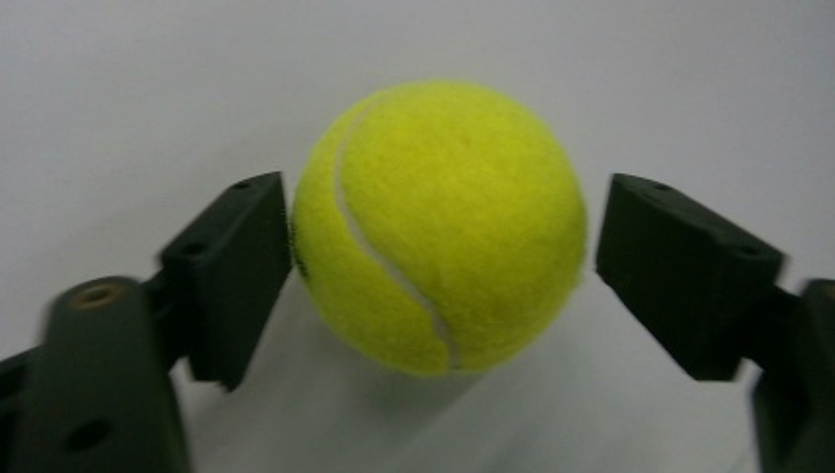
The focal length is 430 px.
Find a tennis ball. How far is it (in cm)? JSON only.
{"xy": [440, 209], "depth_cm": 8.2}
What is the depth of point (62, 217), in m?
0.117
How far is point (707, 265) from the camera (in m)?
0.075
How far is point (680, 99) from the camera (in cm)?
17.0
